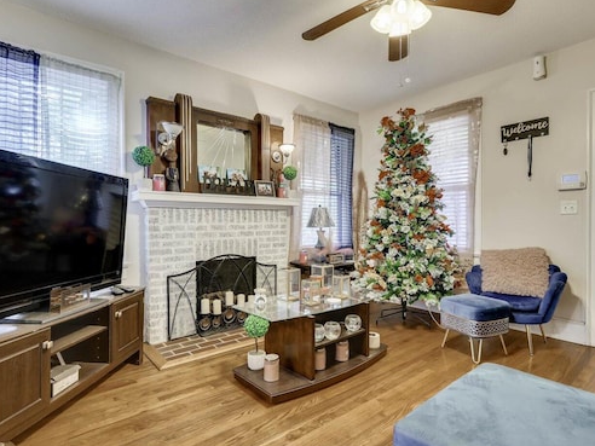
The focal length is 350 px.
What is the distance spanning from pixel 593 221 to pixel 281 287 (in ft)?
9.95

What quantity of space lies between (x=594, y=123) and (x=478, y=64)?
1.18 metres

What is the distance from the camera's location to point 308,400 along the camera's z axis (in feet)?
7.03

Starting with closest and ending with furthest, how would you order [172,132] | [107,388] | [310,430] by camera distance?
[310,430]
[107,388]
[172,132]

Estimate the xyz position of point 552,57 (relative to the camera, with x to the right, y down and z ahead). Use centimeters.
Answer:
(239, -155, 329)

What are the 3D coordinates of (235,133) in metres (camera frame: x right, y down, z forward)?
(-0.66, -0.95, 3.75)

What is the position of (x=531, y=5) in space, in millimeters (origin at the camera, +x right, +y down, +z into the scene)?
(1705, -1582, 2558)

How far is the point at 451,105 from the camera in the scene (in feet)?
13.1

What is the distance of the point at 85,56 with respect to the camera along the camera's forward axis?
292 centimetres

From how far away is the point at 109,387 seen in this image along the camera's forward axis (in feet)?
7.68

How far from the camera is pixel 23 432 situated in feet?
5.95

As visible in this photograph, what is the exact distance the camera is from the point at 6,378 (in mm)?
1617

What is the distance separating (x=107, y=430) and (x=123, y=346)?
28.2 inches

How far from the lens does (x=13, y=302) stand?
1866 millimetres

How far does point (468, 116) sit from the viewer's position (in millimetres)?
3879

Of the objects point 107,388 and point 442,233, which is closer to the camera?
point 107,388

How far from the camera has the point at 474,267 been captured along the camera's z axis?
351 centimetres

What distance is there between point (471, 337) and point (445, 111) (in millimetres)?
2590

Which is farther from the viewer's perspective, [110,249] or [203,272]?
[203,272]

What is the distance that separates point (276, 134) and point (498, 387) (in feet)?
10.9

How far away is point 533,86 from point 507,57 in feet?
1.27

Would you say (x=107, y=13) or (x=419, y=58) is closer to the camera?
(x=107, y=13)

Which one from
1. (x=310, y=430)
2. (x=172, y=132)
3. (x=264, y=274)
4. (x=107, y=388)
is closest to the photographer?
(x=310, y=430)
